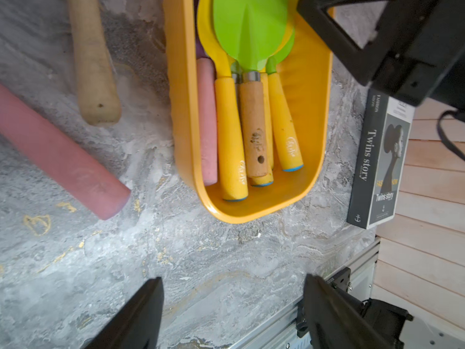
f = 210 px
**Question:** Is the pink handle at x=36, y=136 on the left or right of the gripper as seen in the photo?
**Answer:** Left

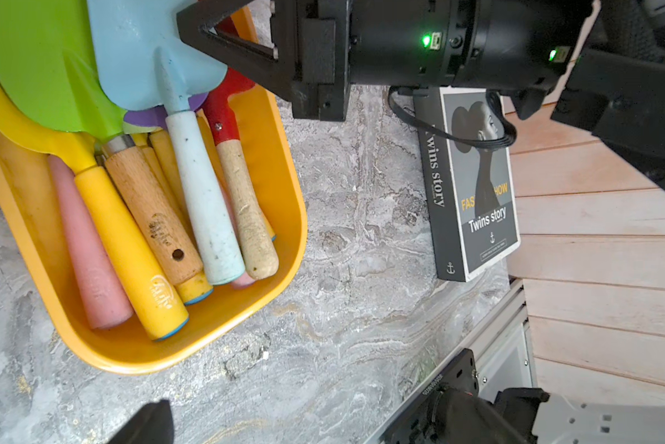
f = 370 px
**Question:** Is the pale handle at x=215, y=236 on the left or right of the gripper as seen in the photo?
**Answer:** Left

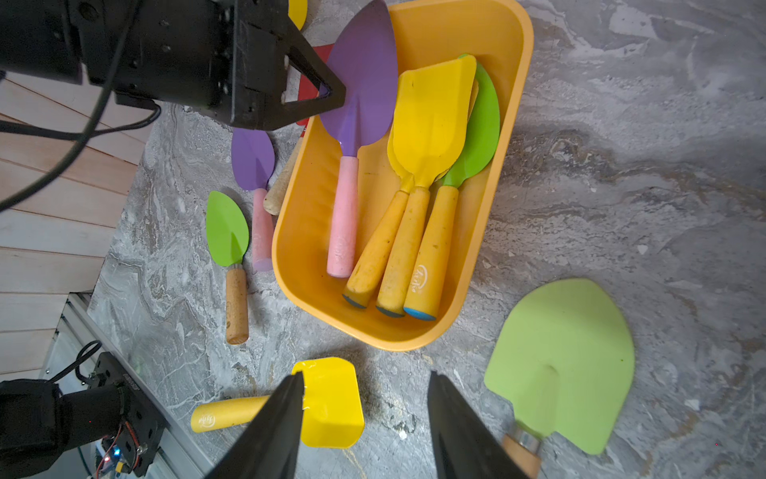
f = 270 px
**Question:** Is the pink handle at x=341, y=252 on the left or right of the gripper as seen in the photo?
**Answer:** Left

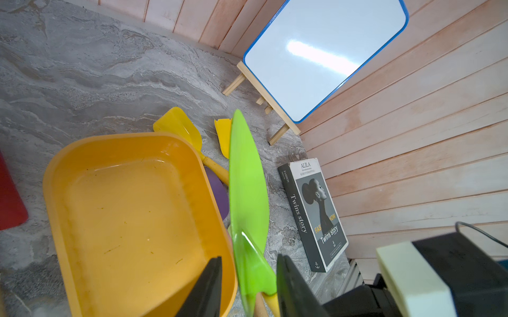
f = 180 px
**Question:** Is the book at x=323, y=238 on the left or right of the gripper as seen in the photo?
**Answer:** Right

